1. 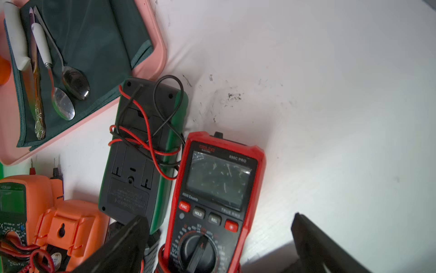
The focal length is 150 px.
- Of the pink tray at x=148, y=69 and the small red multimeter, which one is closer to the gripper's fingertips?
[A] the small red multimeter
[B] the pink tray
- A
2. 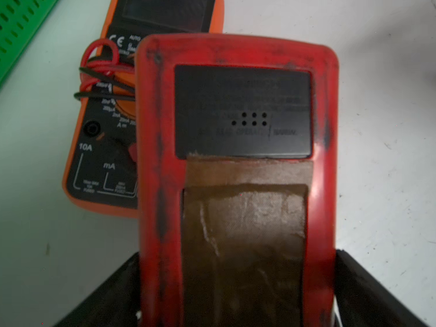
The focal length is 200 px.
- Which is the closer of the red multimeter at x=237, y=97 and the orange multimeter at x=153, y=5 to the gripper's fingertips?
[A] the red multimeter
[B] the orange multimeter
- A
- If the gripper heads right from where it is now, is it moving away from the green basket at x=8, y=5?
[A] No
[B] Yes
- B
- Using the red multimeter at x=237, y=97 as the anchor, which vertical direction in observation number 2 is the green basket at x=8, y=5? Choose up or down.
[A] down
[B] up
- B
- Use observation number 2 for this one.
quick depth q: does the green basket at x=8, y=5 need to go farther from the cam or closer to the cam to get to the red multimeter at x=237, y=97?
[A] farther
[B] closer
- B
